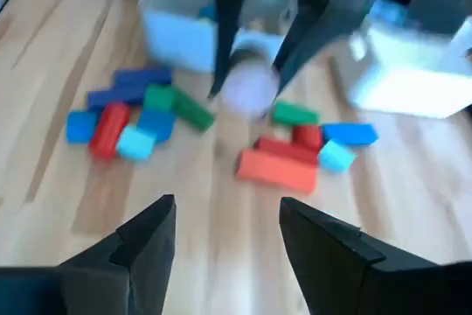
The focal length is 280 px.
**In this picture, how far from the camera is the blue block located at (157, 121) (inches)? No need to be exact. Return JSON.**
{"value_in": 13}

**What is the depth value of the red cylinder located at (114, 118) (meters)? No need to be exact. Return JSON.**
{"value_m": 0.32}

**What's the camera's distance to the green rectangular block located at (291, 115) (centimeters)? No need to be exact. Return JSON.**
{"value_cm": 38}

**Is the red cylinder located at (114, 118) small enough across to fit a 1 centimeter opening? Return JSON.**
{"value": false}

